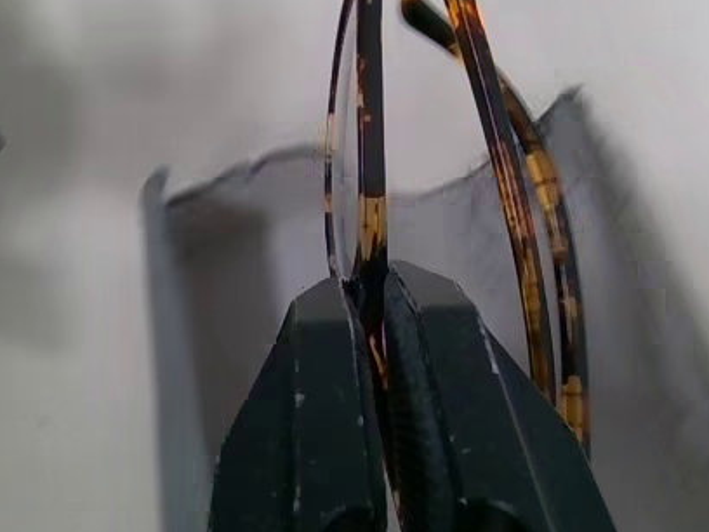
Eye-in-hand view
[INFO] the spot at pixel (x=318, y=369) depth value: 70 millimeters
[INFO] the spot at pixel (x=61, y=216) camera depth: 203 millimeters
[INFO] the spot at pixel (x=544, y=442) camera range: 66 millimeters
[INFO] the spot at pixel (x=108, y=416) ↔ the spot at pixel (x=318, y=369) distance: 121 millimeters
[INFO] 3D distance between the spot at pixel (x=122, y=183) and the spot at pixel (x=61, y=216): 21 millimeters
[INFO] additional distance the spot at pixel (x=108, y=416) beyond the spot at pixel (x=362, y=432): 108 millimeters
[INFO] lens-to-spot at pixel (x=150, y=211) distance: 201 millimeters
